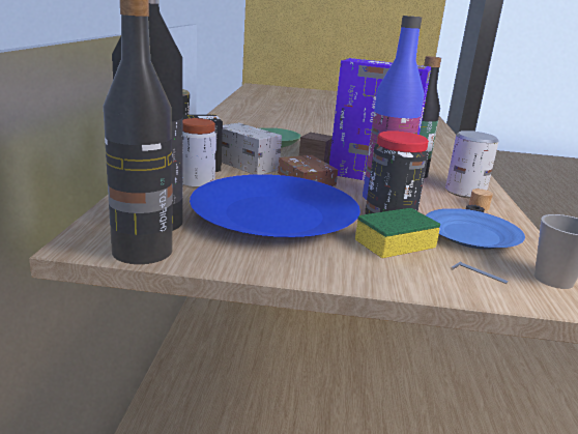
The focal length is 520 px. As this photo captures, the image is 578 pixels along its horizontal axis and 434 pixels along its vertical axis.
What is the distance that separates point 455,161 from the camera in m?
0.958

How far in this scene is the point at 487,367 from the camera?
6.604 ft

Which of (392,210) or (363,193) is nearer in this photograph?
(392,210)

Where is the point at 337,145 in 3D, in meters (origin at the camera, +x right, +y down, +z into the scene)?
(0.092, -0.137, 1.005)

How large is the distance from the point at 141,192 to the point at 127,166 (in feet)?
0.110

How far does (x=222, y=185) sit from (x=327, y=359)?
1.280 meters

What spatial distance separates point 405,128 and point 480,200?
0.188m

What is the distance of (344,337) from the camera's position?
2.119m

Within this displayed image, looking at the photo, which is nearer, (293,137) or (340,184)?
(340,184)

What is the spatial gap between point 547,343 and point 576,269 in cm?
176.2

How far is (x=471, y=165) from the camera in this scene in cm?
93.7

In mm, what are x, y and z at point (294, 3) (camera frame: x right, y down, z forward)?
(21, -779, 1914)

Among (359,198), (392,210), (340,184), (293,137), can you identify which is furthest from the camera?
(293,137)

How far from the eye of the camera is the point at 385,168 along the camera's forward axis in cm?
77.6

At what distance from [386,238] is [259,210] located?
0.718 ft

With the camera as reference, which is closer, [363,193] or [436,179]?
[363,193]

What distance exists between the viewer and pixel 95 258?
0.644 metres

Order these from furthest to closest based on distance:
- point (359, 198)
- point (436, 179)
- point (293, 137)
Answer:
point (293, 137) → point (436, 179) → point (359, 198)

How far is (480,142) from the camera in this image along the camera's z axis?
0.920 metres

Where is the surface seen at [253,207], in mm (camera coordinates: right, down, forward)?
(-57, -15, 829)

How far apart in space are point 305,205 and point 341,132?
0.212 metres

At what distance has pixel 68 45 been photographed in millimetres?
1057

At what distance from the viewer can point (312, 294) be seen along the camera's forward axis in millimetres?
616
